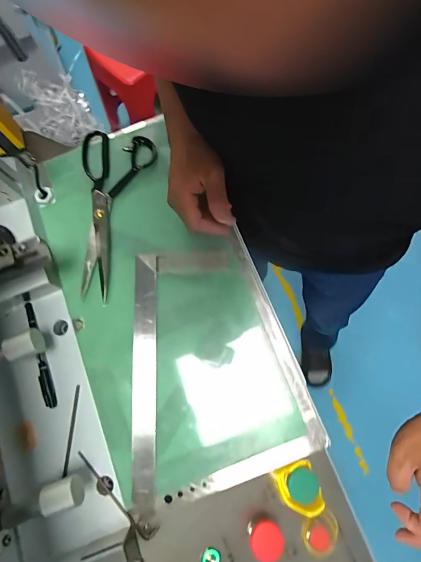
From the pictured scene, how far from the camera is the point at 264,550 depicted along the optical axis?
374 mm

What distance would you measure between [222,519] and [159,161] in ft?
1.59

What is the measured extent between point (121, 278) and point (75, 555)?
322mm

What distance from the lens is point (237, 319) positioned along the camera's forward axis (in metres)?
0.43

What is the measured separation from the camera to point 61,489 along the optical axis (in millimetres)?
339

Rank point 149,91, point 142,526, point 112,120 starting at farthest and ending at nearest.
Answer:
point 112,120 > point 149,91 > point 142,526

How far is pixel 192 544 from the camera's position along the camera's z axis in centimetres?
39.1

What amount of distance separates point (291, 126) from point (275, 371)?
0.987ft

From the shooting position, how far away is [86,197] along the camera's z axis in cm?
47.4

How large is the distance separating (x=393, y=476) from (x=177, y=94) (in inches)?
18.67

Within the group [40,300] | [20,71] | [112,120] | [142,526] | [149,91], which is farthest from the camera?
[112,120]

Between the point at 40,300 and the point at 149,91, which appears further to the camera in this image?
the point at 149,91

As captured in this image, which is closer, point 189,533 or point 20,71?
point 189,533

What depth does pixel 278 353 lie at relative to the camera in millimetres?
418

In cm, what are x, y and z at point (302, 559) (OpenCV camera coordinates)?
(11.1, 33.5, 40.3)

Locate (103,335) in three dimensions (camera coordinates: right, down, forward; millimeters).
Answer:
(-140, 71, 434)

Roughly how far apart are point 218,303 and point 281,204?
0.498 ft

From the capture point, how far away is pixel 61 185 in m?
0.49

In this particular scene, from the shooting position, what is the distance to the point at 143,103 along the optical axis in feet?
4.12

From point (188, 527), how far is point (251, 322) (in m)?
0.26

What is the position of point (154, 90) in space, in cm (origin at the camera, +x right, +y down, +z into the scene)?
(-21.4, -72.0, 125.1)

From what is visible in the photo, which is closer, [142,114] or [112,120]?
[142,114]

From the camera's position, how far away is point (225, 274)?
1.411 ft
